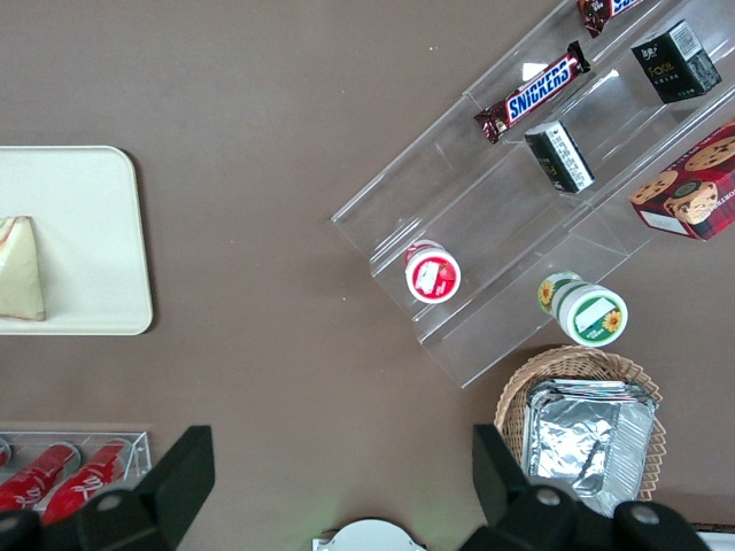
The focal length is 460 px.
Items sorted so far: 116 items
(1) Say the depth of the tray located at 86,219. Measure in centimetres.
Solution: Roughly 59.8 cm from the viewpoint.
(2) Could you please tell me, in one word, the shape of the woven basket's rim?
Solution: Round
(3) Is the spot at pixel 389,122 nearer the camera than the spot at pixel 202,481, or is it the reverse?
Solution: Should be the spot at pixel 202,481.
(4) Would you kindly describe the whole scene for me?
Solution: Several grocery-like items are set out on a grey-brown surface, many of them in or near a clear plastic organizer. There is also a pale tray with a wedge-shaped item on the left, a woven basket holding a foil-wrapped item, and some red bottles in a clear bin. Dark gripper fingers are visible along the bottom edge.
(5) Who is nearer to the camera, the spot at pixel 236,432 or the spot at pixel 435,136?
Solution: The spot at pixel 435,136 is nearer the lens.
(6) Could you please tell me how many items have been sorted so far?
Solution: So far, 116 items have been sorted.
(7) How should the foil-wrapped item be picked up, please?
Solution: Please grip it gently by its sides so the foil doesn't tear or get crushed.
